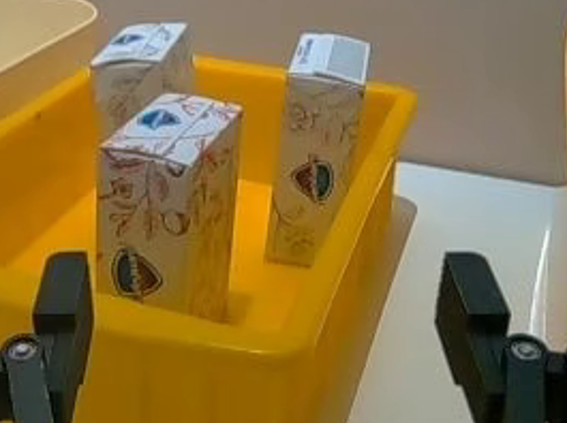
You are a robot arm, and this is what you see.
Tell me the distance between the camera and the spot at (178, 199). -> 28.9 cm
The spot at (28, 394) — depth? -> 14.4 cm
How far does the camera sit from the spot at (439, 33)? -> 49.9 cm
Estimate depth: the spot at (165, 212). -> 29.2 cm
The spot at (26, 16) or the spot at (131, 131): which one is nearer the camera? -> the spot at (131, 131)
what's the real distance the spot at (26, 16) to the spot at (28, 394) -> 46.9 cm
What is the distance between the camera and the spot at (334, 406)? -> 34.3 cm
